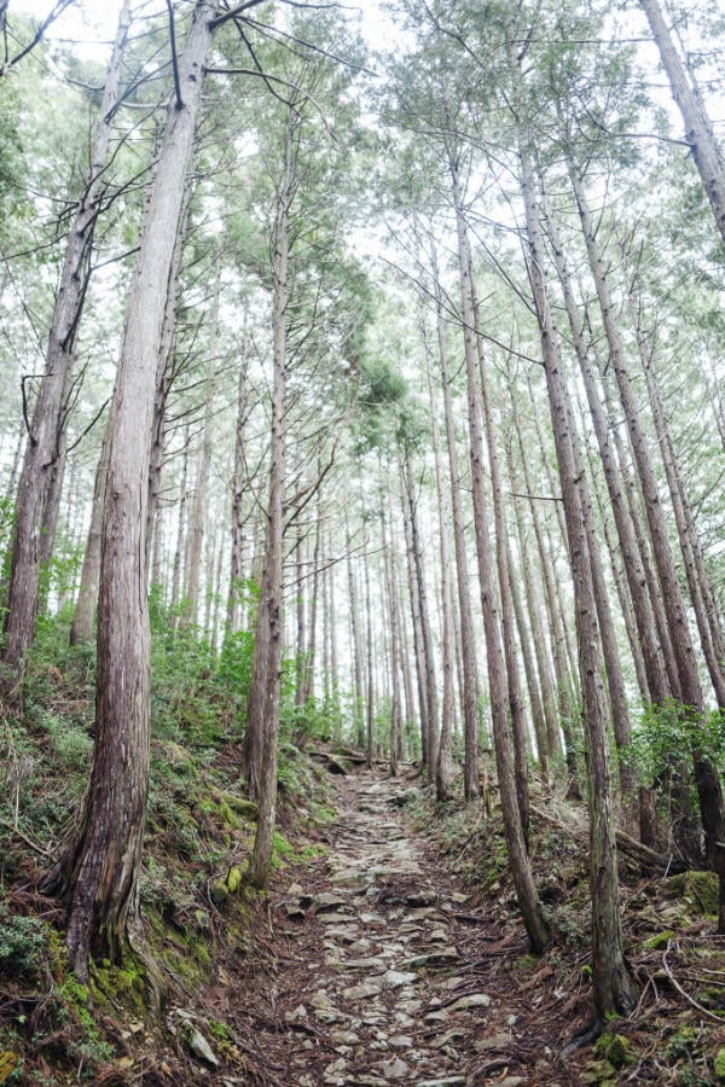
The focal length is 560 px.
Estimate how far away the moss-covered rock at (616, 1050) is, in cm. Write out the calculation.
Edge pixels: (598, 1039), (631, 1059)
True size: about 20.1 cm
Apparent size = sqrt((631 - 598)^2 + (1059 - 1039)^2) = 39 px
Depth = focal length * true size / apparent size = 560 * 20.1 / 39 = 288.6 cm
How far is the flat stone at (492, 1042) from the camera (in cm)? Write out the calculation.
Edge pixels: (475, 1050), (514, 1037)
True size: about 25.3 cm
Apparent size = sqrt((514 - 475)^2 + (1050 - 1037)^2) = 41 px
Depth = focal length * true size / apparent size = 560 * 25.3 / 41 = 345.6 cm
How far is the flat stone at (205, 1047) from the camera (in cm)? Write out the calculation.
Edge pixels: (191, 1029), (216, 1068)
True size: about 24.4 cm
Apparent size = sqrt((216 - 191)^2 + (1068 - 1029)^2) = 46 px
Depth = focal length * true size / apparent size = 560 * 24.4 / 46 = 297.0 cm
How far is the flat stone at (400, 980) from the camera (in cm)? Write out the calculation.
Edge pixels: (384, 975), (416, 979)
True size: about 25.5 cm
Apparent size = sqrt((416 - 384)^2 + (979 - 975)^2) = 32 px
Depth = focal length * true size / apparent size = 560 * 25.5 / 32 = 446.2 cm
